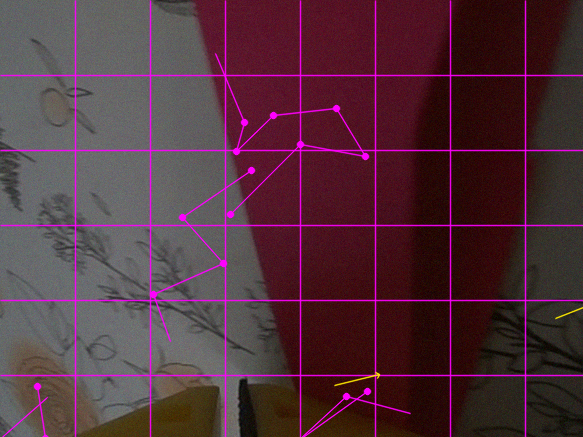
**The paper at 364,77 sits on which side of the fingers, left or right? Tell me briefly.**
Relative to my fingers, the paper at 364,77 is on my right.

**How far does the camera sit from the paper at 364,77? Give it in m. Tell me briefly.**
The distance from the camera to the paper at 364,77 is 0.069 meters.

